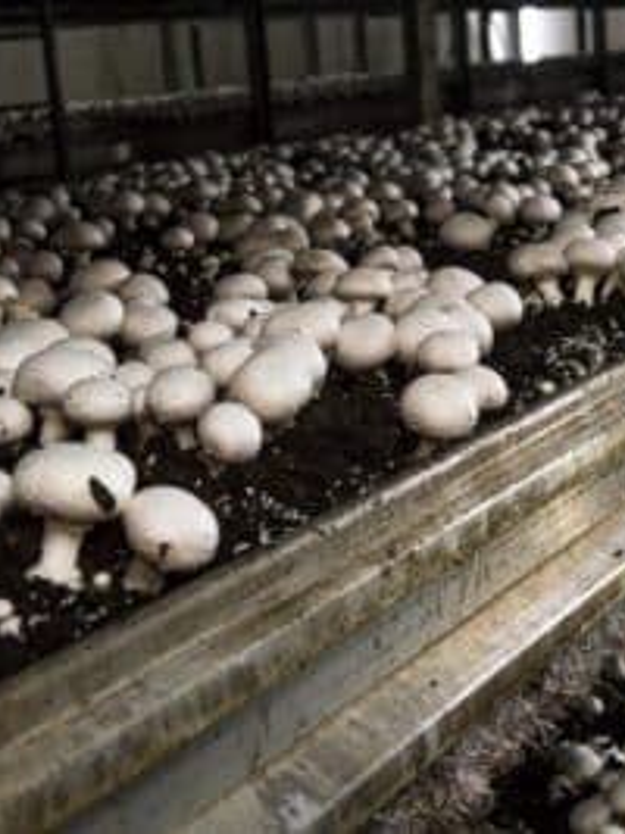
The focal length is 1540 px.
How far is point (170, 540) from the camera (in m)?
1.013
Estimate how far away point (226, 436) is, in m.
1.182
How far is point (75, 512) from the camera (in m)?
1.023
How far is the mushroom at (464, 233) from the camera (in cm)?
205.9
